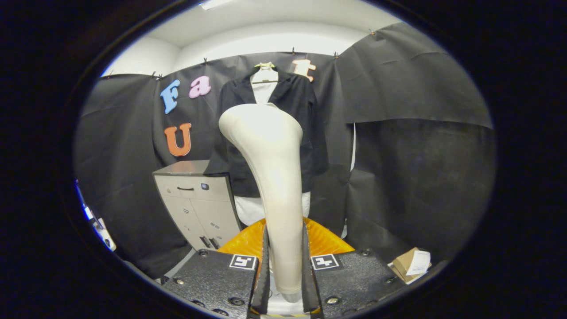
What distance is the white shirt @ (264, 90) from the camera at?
Approximately 0.540 m.

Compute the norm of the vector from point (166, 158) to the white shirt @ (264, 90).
Looks like 1.111 m.

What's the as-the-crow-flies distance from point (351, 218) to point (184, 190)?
My estimate is 1.233 m.

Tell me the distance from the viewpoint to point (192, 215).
Its depth is about 0.619 m.

